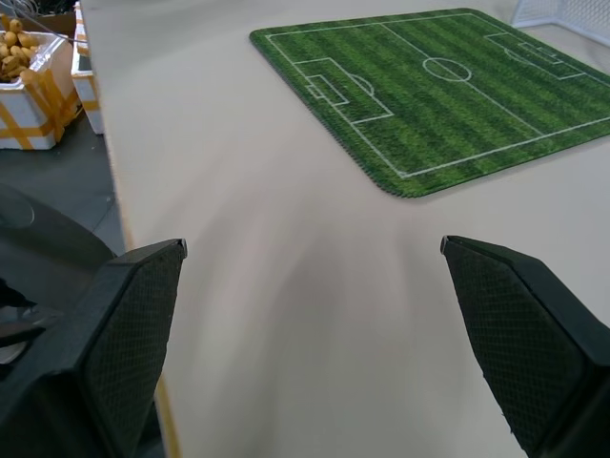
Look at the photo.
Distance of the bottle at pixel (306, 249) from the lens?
This photo doesn't show any bottle.
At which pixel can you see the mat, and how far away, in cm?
(447, 85), 26.3 cm
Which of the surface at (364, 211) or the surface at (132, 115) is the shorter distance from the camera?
The surface at (364, 211).
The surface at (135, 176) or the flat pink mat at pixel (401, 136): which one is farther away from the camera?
There isn't a flat pink mat in this view.
